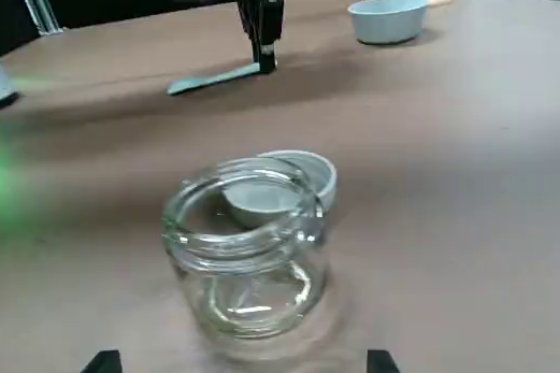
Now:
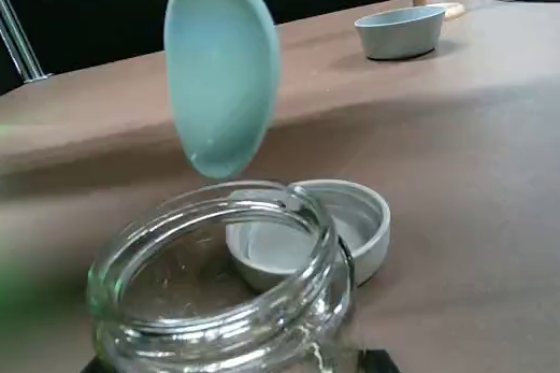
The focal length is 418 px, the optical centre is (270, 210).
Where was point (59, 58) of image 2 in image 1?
[73, 13]
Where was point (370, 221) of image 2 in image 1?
[324, 179]
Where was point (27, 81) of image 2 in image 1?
[44, 33]
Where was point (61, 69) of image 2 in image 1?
[75, 24]
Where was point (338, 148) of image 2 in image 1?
[316, 123]
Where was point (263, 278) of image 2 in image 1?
[246, 211]
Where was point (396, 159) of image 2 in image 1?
[357, 135]
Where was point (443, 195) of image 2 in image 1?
[383, 164]
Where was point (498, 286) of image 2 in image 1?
[399, 225]
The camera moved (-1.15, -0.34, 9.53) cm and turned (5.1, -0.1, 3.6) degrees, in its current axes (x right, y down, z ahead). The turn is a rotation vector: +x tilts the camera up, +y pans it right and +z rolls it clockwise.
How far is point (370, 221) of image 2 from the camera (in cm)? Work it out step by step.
Match in image 1: (324, 179)
Lens distortion: small
Corrected for the turn = (324, 179) rotated by (-5.1, 0.1, -3.6) degrees = (324, 213)
Shift in x = 324 - 370 = -46 px
Pixels from centre = 324 - 270 = 54 px
Depth = (focal length * move right - pixels from centre * move ahead) / shift = (418 * (-1.15) - 54 * 9.53) / (-46) = (-480.7 - 514.62) / (-46) = -995.32 / (-46) = 21.6 cm
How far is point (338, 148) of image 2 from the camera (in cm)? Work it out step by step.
Match in image 1: (316, 123)
Lens distortion: small
Corrected for the turn = (316, 123) rotated by (-5.1, 0.1, -3.6) degrees = (312, 158)
Shift in x = 312 - 338 = -26 px
Pixels from centre = 312 - 270 = 42 px
Depth = (focal length * move right - pixels from centre * move ahead) / shift = (418 * (-1.15) - 42 * 9.53) / (-26) = (-480.7 - 400.26) / (-26) = -880.96 / (-26) = 33.9 cm
